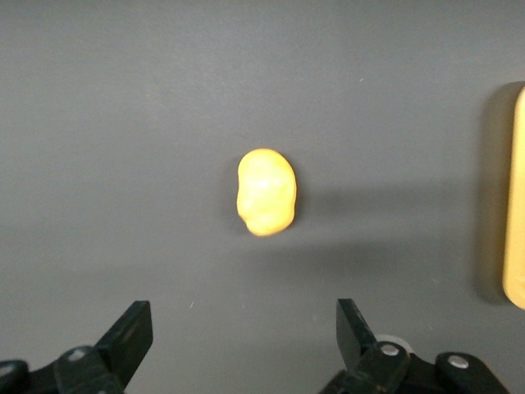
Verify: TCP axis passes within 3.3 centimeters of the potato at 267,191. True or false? false
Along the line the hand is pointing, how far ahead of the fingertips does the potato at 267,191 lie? Around 17.2 centimeters to go.
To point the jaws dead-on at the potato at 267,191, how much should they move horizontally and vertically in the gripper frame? The gripper should go 1.2 centimeters to the right and 5.7 centimeters up.
